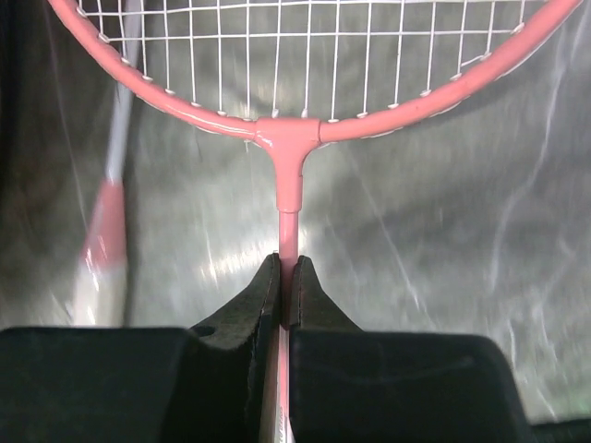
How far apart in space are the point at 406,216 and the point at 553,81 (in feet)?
0.253

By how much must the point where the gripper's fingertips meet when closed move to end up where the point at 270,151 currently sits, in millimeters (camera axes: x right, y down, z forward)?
(-5, -40, -33)

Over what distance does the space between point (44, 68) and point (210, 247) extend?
124mm

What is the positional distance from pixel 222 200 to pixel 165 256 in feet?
0.161

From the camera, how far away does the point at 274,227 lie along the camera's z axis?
0.597 ft

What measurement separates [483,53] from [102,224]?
19.0cm

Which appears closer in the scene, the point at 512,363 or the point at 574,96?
the point at 574,96

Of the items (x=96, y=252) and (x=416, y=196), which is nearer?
(x=416, y=196)

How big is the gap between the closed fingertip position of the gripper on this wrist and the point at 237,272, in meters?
0.055

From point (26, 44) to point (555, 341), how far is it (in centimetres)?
29.7

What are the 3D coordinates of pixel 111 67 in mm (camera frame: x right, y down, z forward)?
(-64, -51, 120)

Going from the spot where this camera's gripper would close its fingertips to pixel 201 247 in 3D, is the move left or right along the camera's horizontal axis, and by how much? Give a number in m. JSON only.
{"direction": "left", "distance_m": 0.049}

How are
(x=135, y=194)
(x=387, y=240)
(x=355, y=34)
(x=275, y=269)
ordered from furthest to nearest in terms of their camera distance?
(x=135, y=194) > (x=387, y=240) > (x=355, y=34) > (x=275, y=269)

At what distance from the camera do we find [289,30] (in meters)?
0.154

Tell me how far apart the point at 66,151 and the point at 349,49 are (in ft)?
0.518

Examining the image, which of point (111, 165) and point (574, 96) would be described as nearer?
point (574, 96)

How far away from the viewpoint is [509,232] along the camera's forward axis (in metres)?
0.159

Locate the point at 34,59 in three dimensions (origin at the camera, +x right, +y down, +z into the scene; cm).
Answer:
(-13.6, -8.1, 18.2)

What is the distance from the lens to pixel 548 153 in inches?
5.79

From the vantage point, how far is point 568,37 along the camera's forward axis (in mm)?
135

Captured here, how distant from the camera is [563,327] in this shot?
16.7 centimetres

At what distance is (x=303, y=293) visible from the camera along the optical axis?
10.1 centimetres

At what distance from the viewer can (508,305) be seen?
0.554 feet

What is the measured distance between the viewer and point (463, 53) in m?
0.143

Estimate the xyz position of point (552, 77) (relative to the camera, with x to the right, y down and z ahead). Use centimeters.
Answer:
(9.7, -5.5, 13.9)

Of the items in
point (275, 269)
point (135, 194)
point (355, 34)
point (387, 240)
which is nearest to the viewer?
point (275, 269)

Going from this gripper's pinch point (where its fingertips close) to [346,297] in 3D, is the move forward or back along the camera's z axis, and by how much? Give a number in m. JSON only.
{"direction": "forward", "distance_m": 0.036}
